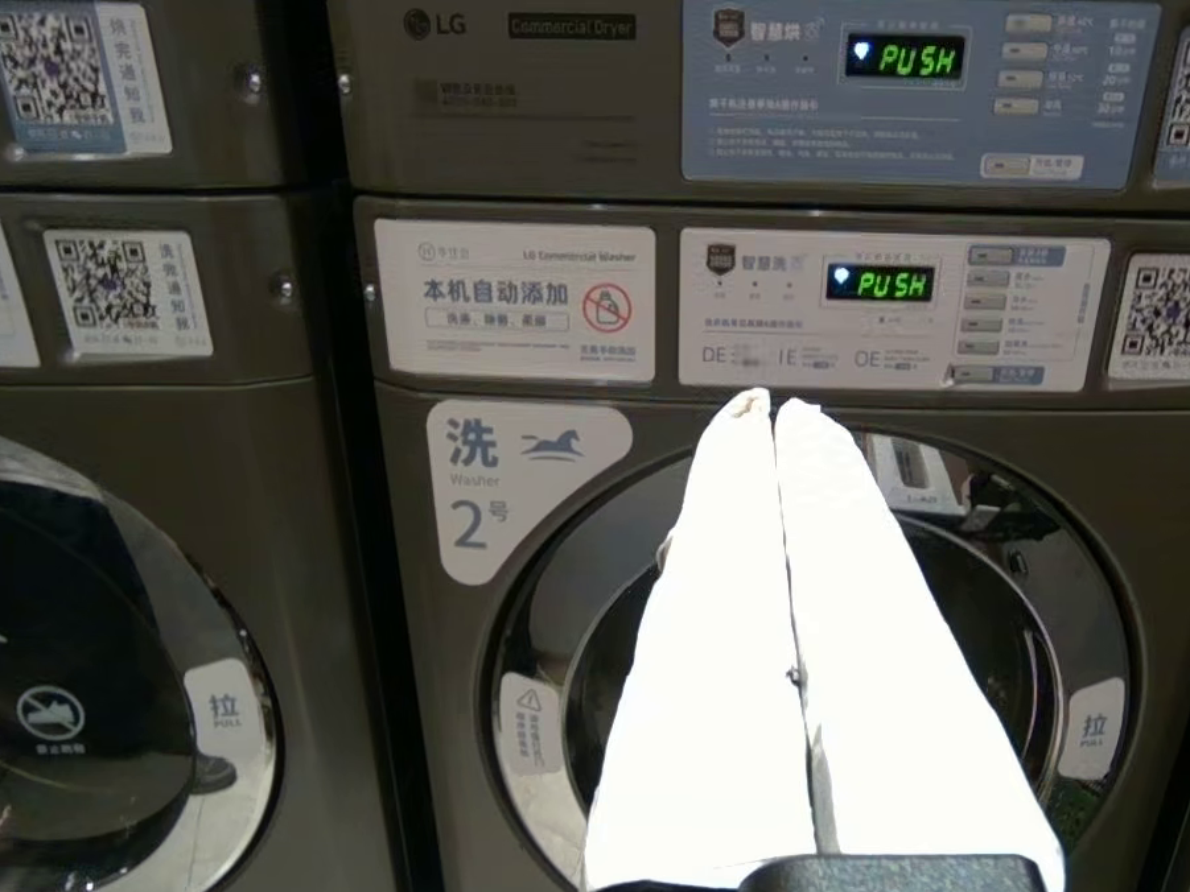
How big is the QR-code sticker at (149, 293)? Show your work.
Actual size: about 9.5 cm
Opposite edges: (58, 293), (200, 293)
Apparent size = 200 - 58 = 142 px
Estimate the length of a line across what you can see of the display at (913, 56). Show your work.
Actual size: about 7.0 cm
Opposite edges: (845, 56), (962, 56)
Apparent size = 962 - 845 = 117 px
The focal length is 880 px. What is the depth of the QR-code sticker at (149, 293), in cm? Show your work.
Distance = focal length * actual size / apparent size = 880 * 9.5 / 142 = 58.9 cm
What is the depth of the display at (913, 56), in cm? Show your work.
Distance = focal length * actual size / apparent size = 880 * 7.0 / 117 = 52.6 cm
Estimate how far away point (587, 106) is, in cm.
53.6
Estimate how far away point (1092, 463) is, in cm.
63.3
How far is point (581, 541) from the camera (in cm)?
66.5
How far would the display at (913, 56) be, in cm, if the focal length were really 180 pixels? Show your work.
Distance = focal length * actual size / apparent size = 180 * 7.0 / 117 = 10.8 cm
